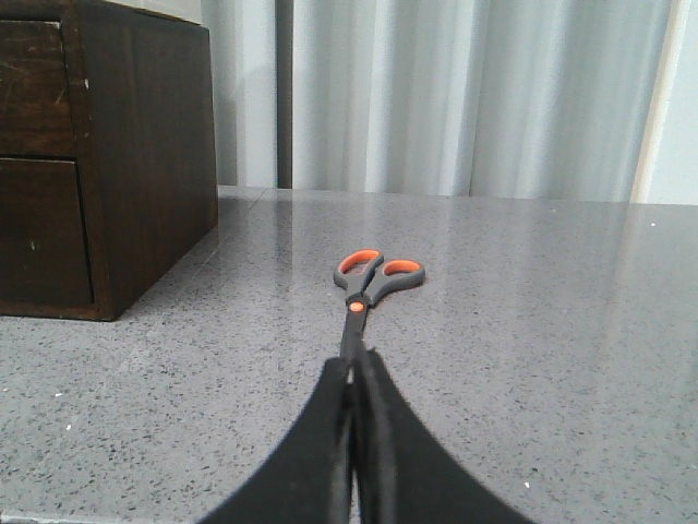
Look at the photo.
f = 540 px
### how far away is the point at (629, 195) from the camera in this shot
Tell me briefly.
78.2 cm or so.

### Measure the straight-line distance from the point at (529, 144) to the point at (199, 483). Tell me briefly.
Somewhere around 66.8 cm.

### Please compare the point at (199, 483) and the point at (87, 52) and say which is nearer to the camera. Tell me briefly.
The point at (199, 483) is nearer.

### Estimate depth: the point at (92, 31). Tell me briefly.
Around 32.7 cm.

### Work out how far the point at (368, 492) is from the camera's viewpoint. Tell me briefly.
About 7.8 cm from the camera.

